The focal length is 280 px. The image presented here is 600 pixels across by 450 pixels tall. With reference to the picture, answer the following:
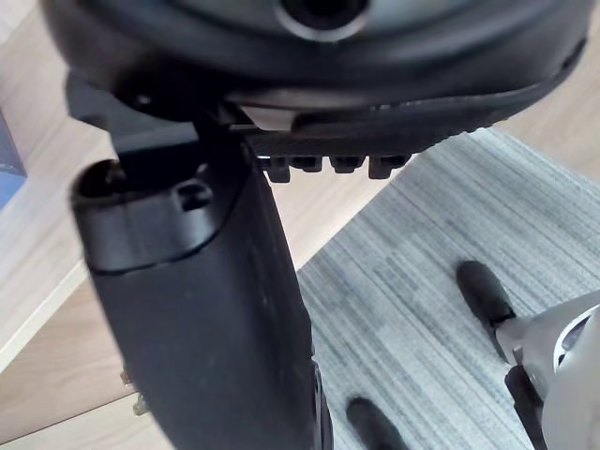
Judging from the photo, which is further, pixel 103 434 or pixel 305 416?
pixel 103 434

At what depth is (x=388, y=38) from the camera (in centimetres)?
3.8

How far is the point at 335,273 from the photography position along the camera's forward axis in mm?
669

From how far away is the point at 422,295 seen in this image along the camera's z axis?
1.992ft

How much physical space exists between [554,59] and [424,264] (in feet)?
2.058

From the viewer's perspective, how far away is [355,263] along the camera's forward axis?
0.662 meters

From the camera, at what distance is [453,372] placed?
557mm

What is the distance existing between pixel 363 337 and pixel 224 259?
63.2 centimetres

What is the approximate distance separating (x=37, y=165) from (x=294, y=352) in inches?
12.42

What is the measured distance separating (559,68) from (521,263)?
0.667m

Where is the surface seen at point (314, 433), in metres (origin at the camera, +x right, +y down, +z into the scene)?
(0.003, 0.053, 0.074)

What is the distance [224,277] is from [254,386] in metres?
0.023

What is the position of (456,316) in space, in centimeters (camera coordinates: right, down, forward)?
(31.2, 17.8, 58.1)

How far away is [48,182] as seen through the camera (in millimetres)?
245

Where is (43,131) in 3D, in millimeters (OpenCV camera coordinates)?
(-236, -89, 256)

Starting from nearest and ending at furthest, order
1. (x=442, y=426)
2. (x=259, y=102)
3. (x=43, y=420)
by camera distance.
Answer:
1. (x=259, y=102)
2. (x=43, y=420)
3. (x=442, y=426)

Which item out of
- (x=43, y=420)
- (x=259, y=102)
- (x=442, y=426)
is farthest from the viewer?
(x=442, y=426)

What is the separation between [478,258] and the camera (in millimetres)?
598

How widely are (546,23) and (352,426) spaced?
0.695 meters

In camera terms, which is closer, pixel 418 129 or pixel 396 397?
pixel 418 129

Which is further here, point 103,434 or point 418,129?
point 103,434

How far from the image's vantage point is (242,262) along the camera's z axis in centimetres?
4.8

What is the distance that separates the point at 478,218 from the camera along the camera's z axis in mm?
618
